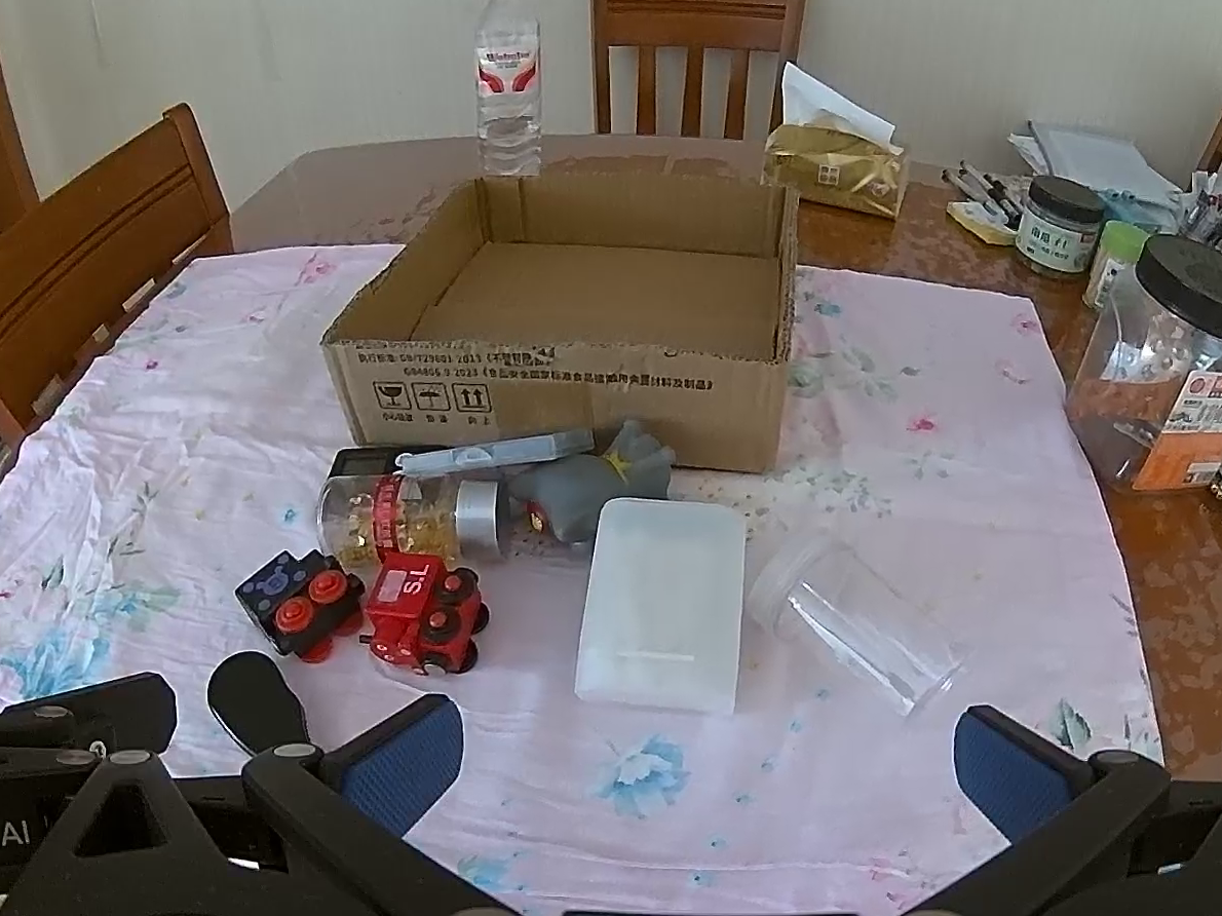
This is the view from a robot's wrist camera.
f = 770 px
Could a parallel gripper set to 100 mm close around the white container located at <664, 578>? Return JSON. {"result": true}
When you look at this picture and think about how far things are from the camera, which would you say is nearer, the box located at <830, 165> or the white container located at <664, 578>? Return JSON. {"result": "white container"}
